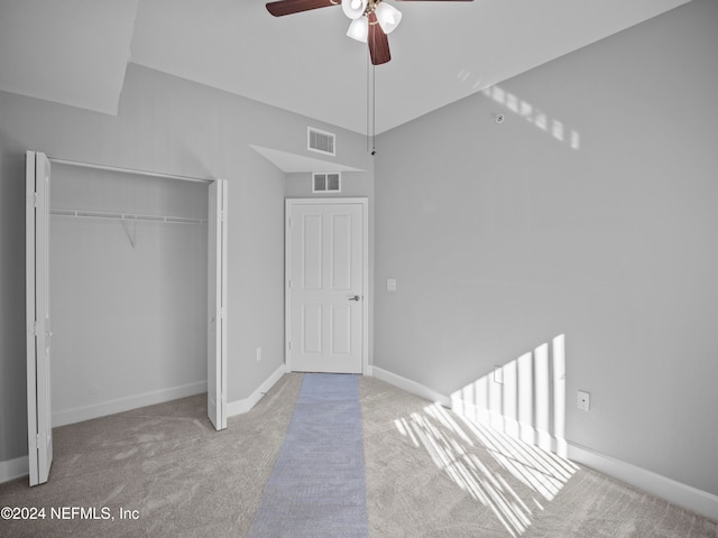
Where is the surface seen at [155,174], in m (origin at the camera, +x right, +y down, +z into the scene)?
(-1.63, -0.76, 2.72)

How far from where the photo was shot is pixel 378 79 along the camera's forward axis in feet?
9.35

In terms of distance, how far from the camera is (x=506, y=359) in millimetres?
2854

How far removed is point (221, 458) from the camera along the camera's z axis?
2.40 m

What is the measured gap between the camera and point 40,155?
2078 mm

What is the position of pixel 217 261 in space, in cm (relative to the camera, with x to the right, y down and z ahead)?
(-115, -6, 276)

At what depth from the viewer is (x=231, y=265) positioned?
313 centimetres

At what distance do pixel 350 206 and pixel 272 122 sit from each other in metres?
1.28

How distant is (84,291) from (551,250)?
390cm

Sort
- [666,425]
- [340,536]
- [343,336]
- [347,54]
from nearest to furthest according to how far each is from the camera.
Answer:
[340,536] < [666,425] < [347,54] < [343,336]

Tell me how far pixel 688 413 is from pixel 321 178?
375 cm

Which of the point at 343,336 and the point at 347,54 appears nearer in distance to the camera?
the point at 347,54

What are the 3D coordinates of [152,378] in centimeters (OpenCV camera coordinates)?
(-203, 107, 332)

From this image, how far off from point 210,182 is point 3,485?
2.48 metres

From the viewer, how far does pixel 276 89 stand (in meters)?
3.03

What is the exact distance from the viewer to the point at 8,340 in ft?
7.27

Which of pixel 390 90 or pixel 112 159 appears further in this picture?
pixel 390 90

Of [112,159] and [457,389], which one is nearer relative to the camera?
[112,159]

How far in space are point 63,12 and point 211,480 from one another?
2.64 meters

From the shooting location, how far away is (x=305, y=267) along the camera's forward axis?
4.20 m

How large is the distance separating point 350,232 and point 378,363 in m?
1.63

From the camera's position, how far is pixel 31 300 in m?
2.06

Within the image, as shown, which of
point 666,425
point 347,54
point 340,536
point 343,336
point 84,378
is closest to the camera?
point 340,536
